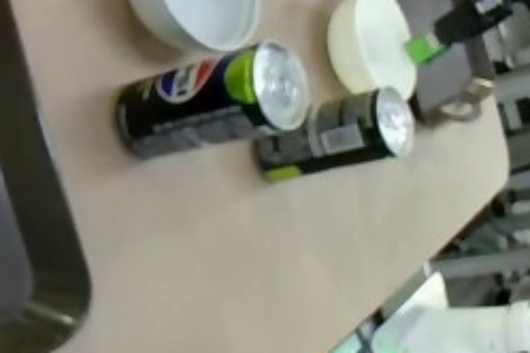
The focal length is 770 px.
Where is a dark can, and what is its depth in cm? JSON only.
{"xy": [250, 92], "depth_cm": 43.7}
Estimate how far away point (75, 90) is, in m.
0.509
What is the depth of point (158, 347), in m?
0.540
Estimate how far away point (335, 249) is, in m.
0.751
